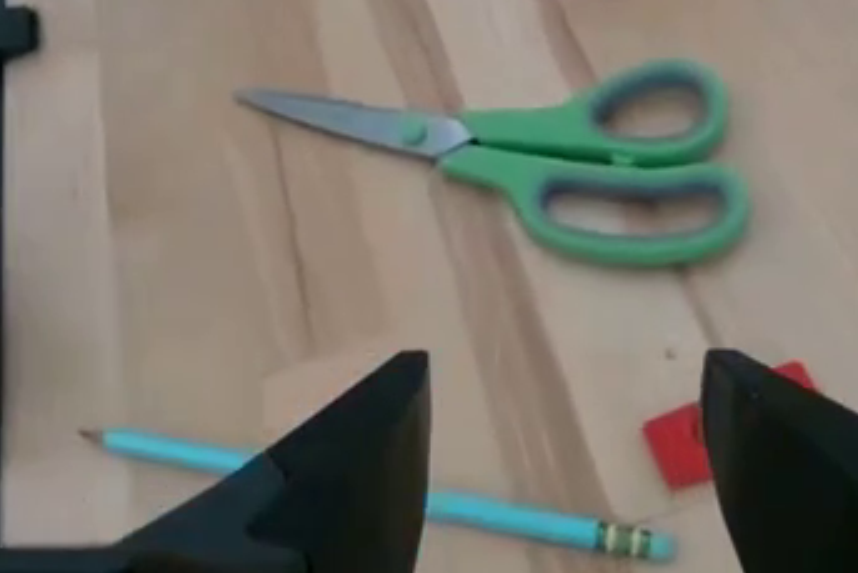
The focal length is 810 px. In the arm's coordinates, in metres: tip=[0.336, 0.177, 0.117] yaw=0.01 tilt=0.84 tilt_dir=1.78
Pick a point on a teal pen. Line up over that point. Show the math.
Teal pen: pixel (586, 534)
Going straight down, the gripper lands at: (625, 514)
Offset right in the image ~ -0.010 m
Offset up in the image ~ -0.005 m
Image right, in the arm's axes = (cos(yaw), sin(yaw)) = (cos(0.01), sin(0.01)) = (1.000, 0.010)
Image up, in the arm's axes = (-sin(yaw), cos(yaw)) = (-0.010, 1.000)
Move = offset right * image right + offset up * image up = -0.010 * (1.000, 0.010) + (-0.005) * (-0.010, 1.000) = (-0.010, -0.005) m
Goal = tip + move = (0.336, 0.177) + (-0.010, -0.005) = (0.326, 0.172) m
Distance to move = sqrt((-0.010)**2 + (-0.005)**2) = 0.011 m
Lined up before the move (within 0.02 m)? 0.011 < 0.02, so yes
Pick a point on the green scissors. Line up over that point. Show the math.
Green scissors: pixel (541, 153)
Going straight down, the gripper lands at: (625, 514)
Offset right in the image ~ -0.020 m
Offset up in the image ~ 0.116 m
Image right, in the arm's axes = (cos(yaw), sin(yaw)) = (cos(0.01), sin(0.01)) = (1.000, 0.010)
Image up, in the arm's axes = (-sin(yaw), cos(yaw)) = (-0.010, 1.000)
Move = offset right * image right + offset up * image up = -0.020 * (1.000, 0.010) + 0.116 * (-0.010, 1.000) = (-0.021, 0.116) m
Goal = tip + move = (0.336, 0.177) + (-0.021, 0.116) = (0.315, 0.293) m
Distance to move = sqrt((-0.021)**2 + 0.116**2) = 0.118 m
Lined up before the move (within 0.02 m)? 0.118 >= 0.02, so no
